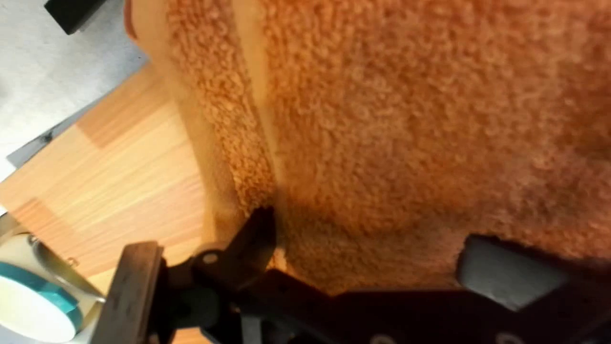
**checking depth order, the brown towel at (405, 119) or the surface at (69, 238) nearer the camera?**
brown towel at (405, 119)

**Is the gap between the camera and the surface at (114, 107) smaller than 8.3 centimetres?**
no

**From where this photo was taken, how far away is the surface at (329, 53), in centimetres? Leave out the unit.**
10.4

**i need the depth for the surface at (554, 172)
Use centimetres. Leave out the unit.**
10.5

